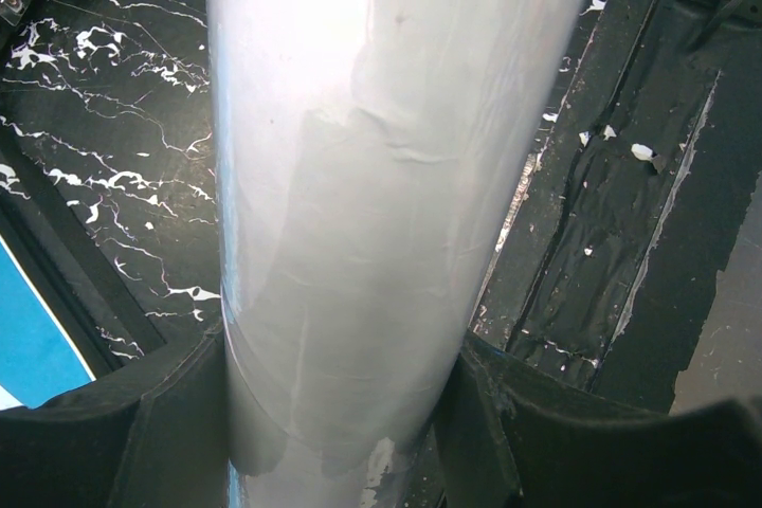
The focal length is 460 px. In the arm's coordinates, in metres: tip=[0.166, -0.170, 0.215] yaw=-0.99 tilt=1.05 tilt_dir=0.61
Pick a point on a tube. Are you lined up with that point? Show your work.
Tube: at (380, 95)
Where the gripper would land if lowered vertically: (332, 312)
Error right in the picture: about 0.011 m
Error up in the picture: about 0.024 m
Picture right, in the arm's axes = (cos(yaw), sin(yaw)) = (cos(-0.99), sin(-0.99)) = (0.549, -0.836)
Picture up, in the arm's axes = (-sin(yaw), cos(yaw)) = (0.836, 0.549)
Move = error right * picture right + error up * picture up = 0.011 * (0.549, -0.836) + 0.024 * (0.836, 0.549) = (0.026, 0.004) m
Target = tip + move = (0.166, -0.170) + (0.026, 0.004) = (0.192, -0.166) m
Distance to move = sqrt(0.026^2 + 0.004^2) = 0.026 m
Lined up (within 0.02 m)? 0.026 >= 0.02, so no
